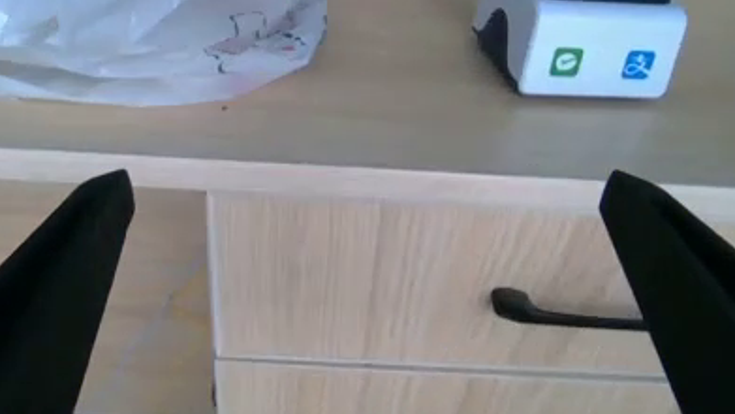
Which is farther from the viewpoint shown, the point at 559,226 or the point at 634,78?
the point at 634,78

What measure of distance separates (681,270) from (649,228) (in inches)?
0.54

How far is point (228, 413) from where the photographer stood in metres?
0.43

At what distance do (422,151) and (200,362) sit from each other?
864 millimetres

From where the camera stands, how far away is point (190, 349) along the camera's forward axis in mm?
1050

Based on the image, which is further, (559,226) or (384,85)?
(384,85)

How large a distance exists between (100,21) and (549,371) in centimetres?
33.9

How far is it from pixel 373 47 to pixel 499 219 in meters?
0.17

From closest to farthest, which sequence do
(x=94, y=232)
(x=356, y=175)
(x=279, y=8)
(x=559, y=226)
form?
1. (x=94, y=232)
2. (x=356, y=175)
3. (x=559, y=226)
4. (x=279, y=8)

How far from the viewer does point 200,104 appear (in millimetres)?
345

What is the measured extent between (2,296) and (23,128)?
10.09 inches

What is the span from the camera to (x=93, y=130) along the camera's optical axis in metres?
0.31

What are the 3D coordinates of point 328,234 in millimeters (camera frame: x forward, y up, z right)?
(337, -16, -21)

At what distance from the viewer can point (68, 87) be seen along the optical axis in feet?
1.03

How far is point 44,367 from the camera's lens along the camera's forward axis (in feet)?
0.28

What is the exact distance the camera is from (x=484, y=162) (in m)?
0.32

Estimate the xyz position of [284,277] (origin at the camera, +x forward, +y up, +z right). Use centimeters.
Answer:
(35.6, -4.2, -4.8)

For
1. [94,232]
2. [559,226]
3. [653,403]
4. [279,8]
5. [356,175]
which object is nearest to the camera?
[94,232]

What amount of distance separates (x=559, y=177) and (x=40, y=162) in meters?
0.26

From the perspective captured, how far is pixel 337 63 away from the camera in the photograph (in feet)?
1.34

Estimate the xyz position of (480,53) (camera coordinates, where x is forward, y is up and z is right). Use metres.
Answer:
(0.444, 0.107, 0.080)

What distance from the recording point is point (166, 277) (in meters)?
0.95

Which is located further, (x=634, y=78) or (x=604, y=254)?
(x=634, y=78)
